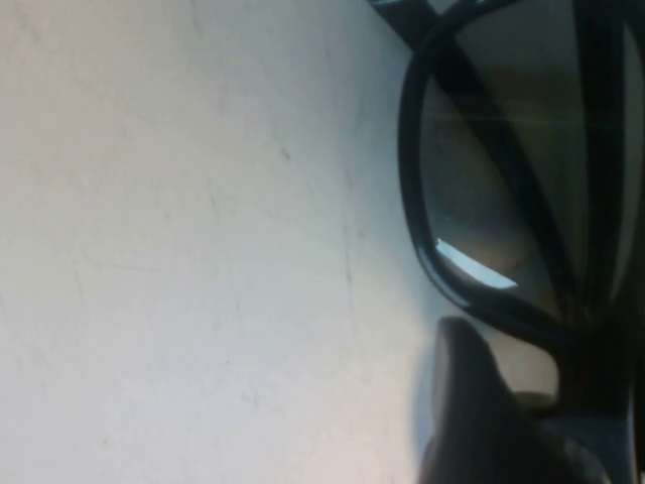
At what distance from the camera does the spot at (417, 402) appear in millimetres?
151 millimeters

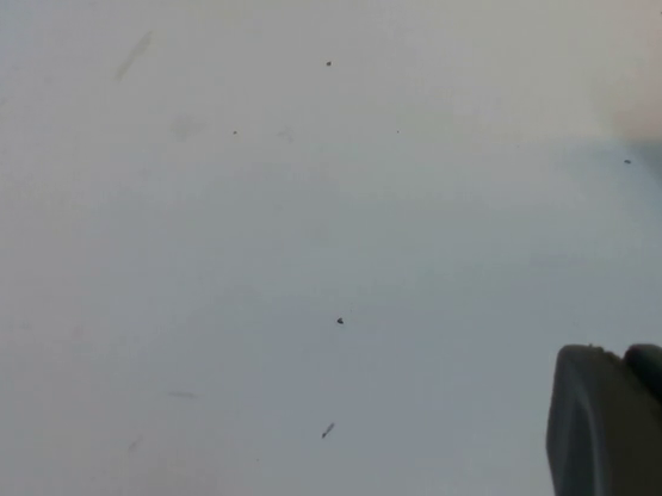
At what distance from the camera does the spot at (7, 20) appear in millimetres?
518 millimeters

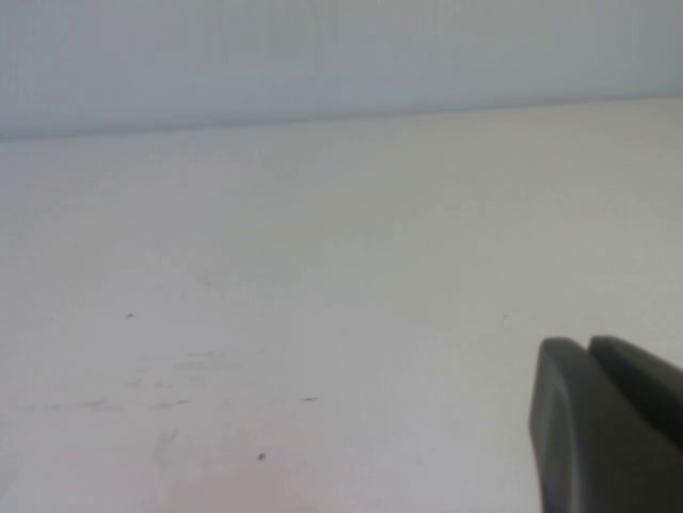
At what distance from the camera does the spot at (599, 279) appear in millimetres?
461 millimeters

